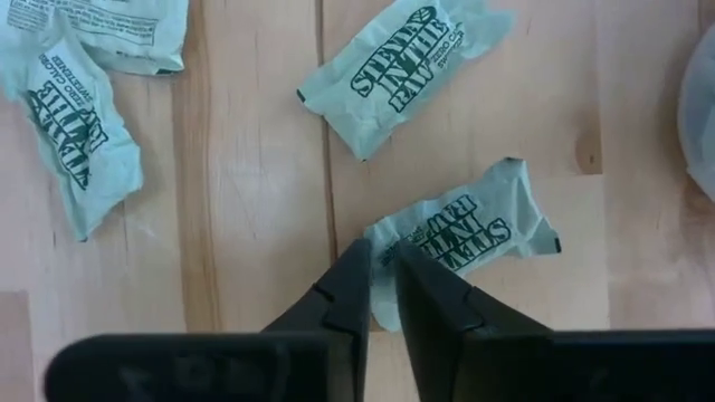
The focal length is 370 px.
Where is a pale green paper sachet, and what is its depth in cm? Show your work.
Position in the image: (56, 79)
Opposite edges: (36, 41), (115, 204)
Apparent size = sqrt((115 - 36)^2 + (204 - 41)^2) = 181 px
Physical size: about 4.9 cm
Distance = focal length * physical size / apparent size = 370 * 4.9 / 181 = 10.0 cm
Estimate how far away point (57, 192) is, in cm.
10.3
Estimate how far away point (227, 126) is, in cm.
10.6
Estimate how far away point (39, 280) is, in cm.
10.4
